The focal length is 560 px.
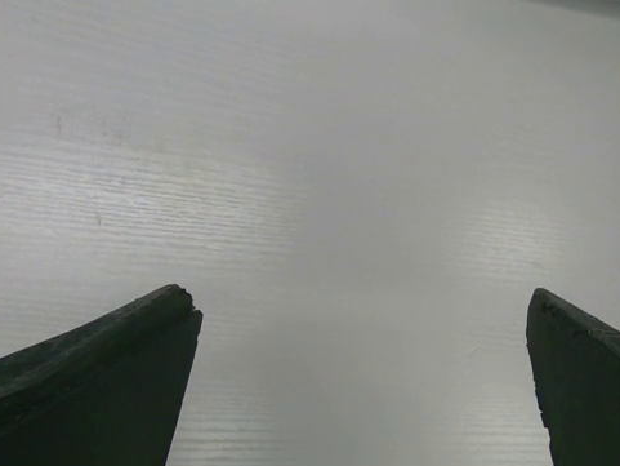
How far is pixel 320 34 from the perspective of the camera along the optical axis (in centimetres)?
31.4

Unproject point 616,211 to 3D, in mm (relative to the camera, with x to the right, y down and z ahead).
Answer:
(212, -15, 363)

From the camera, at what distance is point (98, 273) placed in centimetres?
27.8

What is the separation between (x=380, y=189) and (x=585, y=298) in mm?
161

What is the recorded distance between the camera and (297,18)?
0.311 meters

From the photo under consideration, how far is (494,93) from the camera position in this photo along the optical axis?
1.123 ft

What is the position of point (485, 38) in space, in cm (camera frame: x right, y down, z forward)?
(11.1, -12.3, 34.3)

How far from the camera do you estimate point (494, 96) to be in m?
0.342

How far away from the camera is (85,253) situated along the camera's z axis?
0.277m

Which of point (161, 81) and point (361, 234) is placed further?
point (361, 234)

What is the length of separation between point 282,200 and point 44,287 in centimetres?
11.9

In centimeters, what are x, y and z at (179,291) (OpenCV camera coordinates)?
(-3.2, 1.5, 14.5)

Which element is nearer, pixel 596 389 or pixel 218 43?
pixel 596 389

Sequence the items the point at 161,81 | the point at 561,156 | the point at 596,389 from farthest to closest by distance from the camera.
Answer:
the point at 561,156, the point at 161,81, the point at 596,389

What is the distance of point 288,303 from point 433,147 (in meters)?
0.126

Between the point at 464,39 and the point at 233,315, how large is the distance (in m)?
0.216

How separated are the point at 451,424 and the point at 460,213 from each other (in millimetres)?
125

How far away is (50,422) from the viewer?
90 mm

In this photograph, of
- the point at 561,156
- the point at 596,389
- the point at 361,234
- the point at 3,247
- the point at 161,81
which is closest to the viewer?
the point at 596,389

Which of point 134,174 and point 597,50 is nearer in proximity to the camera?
point 134,174

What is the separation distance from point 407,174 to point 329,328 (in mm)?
99

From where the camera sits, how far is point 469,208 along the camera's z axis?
0.332m

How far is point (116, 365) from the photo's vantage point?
4.33 inches
